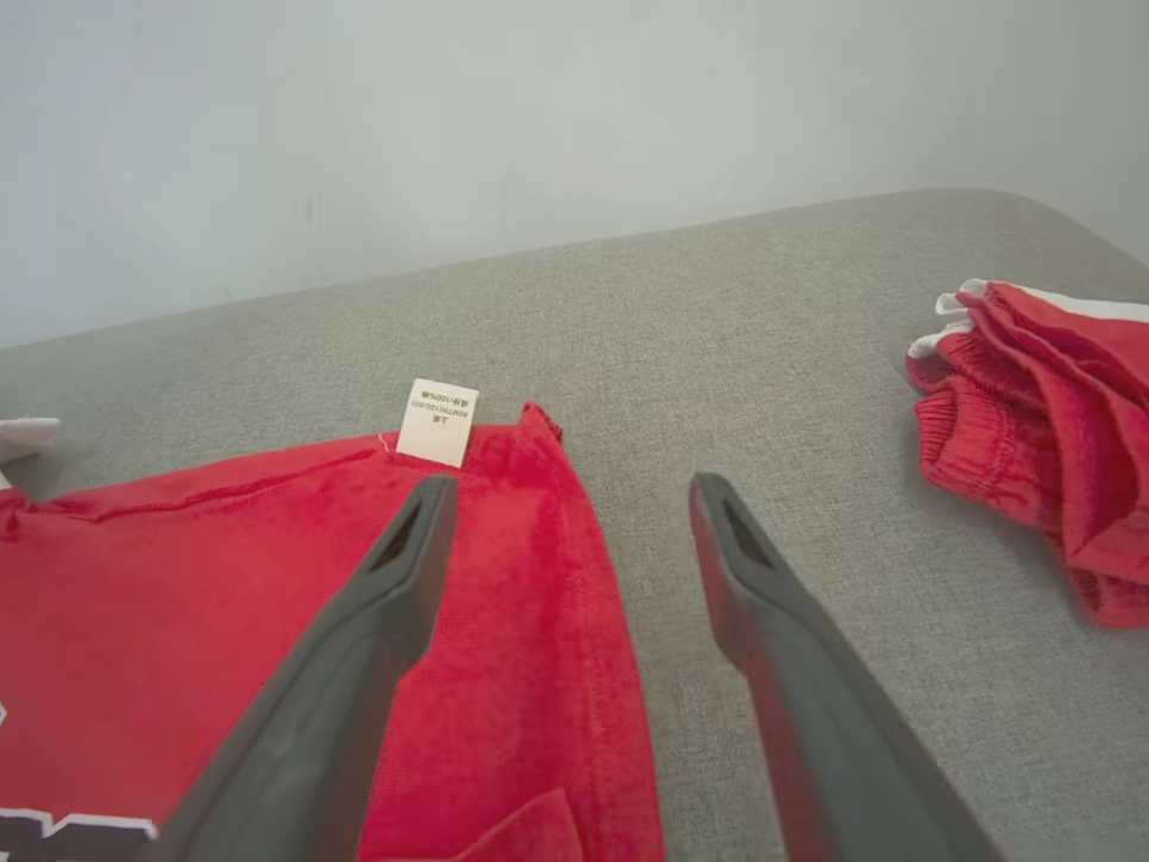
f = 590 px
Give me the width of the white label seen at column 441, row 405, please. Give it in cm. About 2.5 cm, judging by the image.
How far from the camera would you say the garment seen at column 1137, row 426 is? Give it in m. The depth is 0.150 m.
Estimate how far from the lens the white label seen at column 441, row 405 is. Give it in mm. The depth is 226 mm.
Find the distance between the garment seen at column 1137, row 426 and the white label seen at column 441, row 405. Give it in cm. I'd say 21.4 cm.
